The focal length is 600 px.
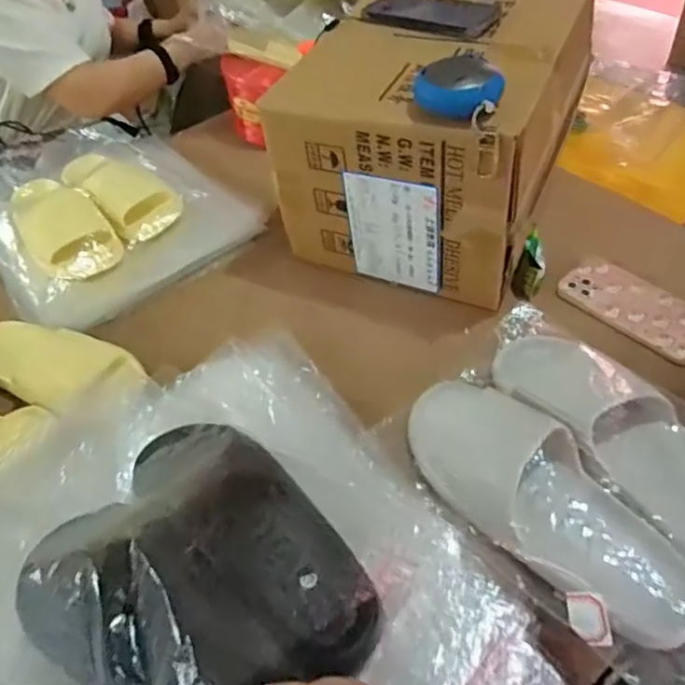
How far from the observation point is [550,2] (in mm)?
675

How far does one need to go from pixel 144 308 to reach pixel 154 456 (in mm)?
252

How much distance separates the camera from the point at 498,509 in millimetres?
537

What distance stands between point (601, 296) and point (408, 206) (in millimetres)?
247

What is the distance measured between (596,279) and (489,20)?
32.5 cm

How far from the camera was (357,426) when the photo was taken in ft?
2.01

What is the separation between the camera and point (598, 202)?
1.00 metres

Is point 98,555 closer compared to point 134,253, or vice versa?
point 98,555

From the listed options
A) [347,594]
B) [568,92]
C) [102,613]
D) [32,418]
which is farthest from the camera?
[568,92]

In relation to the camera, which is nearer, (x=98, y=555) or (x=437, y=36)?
(x=98, y=555)

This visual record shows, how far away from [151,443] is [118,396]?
8.4 centimetres

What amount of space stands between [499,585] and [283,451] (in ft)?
0.71

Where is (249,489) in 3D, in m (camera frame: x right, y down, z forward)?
(-0.077, 0.117, 0.513)

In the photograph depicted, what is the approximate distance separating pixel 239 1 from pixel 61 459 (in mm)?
689

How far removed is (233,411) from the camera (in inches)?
24.16

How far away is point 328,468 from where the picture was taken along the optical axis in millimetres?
582

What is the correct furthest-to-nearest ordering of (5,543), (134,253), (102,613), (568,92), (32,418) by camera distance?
(134,253), (568,92), (32,418), (5,543), (102,613)

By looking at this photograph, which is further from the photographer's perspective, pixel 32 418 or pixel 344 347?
pixel 344 347

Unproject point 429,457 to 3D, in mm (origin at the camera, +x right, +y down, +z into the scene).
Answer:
(80, 103, 582)

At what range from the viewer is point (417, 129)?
1.850 ft

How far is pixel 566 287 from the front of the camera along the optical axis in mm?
704

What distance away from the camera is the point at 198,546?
1.584 feet

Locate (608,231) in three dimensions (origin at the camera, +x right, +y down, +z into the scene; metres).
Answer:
(0.438, -0.187, 0.992)
